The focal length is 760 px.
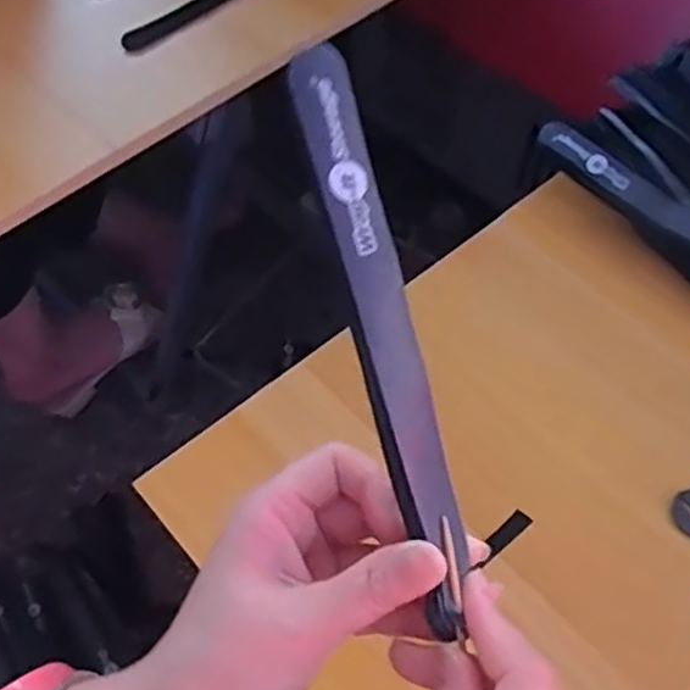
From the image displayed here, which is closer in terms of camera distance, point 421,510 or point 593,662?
point 421,510

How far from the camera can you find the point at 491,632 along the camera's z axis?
9.19 inches

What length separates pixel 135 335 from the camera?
3.205 ft

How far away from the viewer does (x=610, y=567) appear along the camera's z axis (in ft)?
1.297

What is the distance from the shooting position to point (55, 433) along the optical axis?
3.302ft

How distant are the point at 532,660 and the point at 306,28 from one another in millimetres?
516

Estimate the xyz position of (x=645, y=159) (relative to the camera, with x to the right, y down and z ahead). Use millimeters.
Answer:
(212, -131, 552)

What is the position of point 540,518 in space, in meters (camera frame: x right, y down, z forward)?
(0.106, 0.094, 0.409)

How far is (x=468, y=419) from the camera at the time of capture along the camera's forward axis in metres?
0.429

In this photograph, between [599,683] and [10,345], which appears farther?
[10,345]

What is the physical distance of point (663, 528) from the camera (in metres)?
0.409

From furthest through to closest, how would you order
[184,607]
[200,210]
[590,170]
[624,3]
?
1. [200,210]
2. [624,3]
3. [590,170]
4. [184,607]

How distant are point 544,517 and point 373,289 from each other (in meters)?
0.214

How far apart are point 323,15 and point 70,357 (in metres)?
0.514

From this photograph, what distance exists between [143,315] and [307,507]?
0.751 m

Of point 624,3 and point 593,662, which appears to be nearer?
point 593,662

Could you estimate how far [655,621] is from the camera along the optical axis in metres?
0.378

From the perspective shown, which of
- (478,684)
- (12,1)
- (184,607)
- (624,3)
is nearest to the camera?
(478,684)

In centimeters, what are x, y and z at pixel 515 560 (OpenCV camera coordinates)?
(8.9, 11.3, 39.6)

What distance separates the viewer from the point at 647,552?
0.400 meters

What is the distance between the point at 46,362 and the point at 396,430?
29.60 inches

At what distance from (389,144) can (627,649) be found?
0.930 m

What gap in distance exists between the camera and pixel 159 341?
3.232ft
